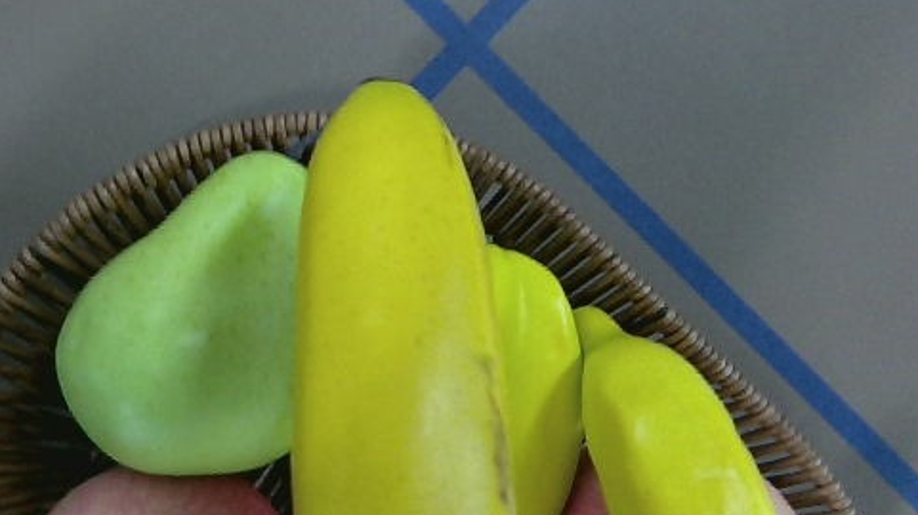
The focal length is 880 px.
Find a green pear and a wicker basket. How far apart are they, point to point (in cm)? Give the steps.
Green pear: pixel (176, 336), depth ≈ 22.5 cm
Wicker basket: pixel (2, 447), depth ≈ 26.1 cm
Difference across the image ≈ 7.1 cm
Depth difference = 26.1 - 22.5 = 3.6 cm
Straight-line distance = √(difference across the image² + depth difference²) = √(7.1² + 3.6²) = 8.0 cm
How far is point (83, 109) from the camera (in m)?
0.30
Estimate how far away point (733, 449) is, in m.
0.21
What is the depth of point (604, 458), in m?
0.22
